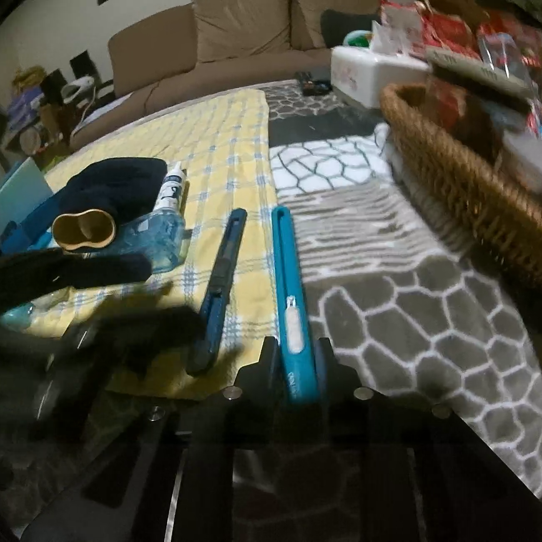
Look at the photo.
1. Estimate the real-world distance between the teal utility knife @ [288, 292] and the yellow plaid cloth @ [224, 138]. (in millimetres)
Around 246 mm, point to point.
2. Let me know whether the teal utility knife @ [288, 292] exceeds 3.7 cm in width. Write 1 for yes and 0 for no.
0
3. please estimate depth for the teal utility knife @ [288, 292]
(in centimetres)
Approximately 14.0 cm.
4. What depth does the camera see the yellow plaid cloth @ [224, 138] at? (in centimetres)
28.2 cm.
